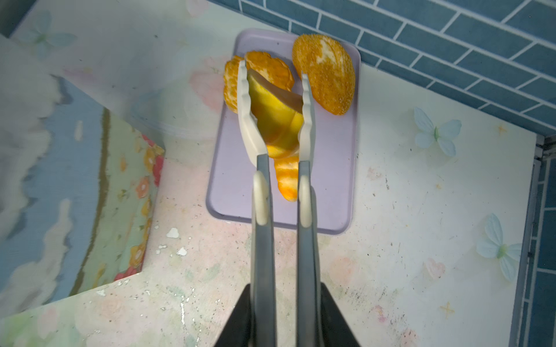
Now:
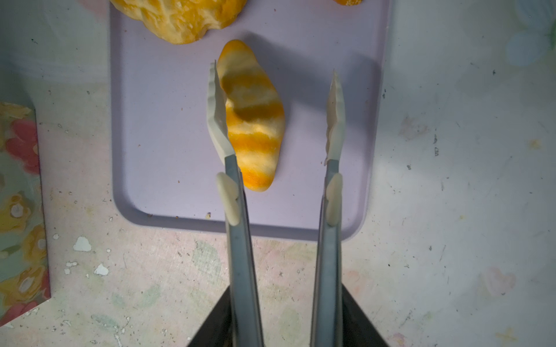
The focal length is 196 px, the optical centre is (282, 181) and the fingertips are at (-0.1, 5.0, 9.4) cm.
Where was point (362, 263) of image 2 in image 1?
[352, 253]
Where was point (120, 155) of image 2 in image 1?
[211, 177]
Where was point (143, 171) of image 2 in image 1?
[223, 187]
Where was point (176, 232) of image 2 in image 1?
[236, 227]
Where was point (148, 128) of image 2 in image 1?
[230, 164]
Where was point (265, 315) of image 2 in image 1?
[290, 289]
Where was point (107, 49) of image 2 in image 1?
[217, 124]
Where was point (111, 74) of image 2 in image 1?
[216, 136]
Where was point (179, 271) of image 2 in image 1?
[234, 254]
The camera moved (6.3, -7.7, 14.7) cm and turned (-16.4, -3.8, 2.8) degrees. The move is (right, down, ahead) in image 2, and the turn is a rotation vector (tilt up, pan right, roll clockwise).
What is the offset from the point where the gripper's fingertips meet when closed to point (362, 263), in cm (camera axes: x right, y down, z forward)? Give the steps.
Match in image 1: (352, 253)
Lens distortion: small
Without the rotation = (352, 253) rotated by (16.4, 3.8, -2.8) degrees = (365, 191)
Parallax in y = 191 − 263 = -72 px
Pixels from centre = 191 − 181 = 10 px
Depth = (focal length × move down − pixels from centre × move ahead) / parallax = (196 × (-7.7) − 10 × 14.7) / (-72) = (-1509.2 − 147) / (-72) = -1656.2 / (-72) = 23.0 cm
Right of the camera ≈ 9.4 cm
Down from the camera ≈ 9.0 cm
From the fingertips = (right, down, depth) − fingertips = (9.4, 9.0, 23.0) − (-0.1, 5.0, 9.4) = (9.5, 4.0, 13.6) cm
Between the fingers? no
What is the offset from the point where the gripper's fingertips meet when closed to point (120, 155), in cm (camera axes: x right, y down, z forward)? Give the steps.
Match in image 1: (211, 177)
Lens distortion: small
Without the rotation = (211, 177) rotated by (16.4, 3.8, -2.8) degrees = (221, 123)
Parallax in x = 221 − 120 = 101 px
Pixels from centre = 221 − 282 = -61 px
Depth = (focal length × move right − pixels from centre × move ahead) / parallax = (196 × 6.3 − (-61) × 14.7) / 101 = (1234.8 − (-896.7)) / 101 = 2131.5 / 101 = 21.1 cm
Right of the camera ≈ -17.6 cm
Down from the camera ≈ -2.7 cm
From the fingertips = (right, down, depth) − fingertips = (-17.6, -2.7, 21.1) − (-0.1, 5.0, 9.4) = (-17.5, -7.7, 11.7) cm
Between the fingers? no
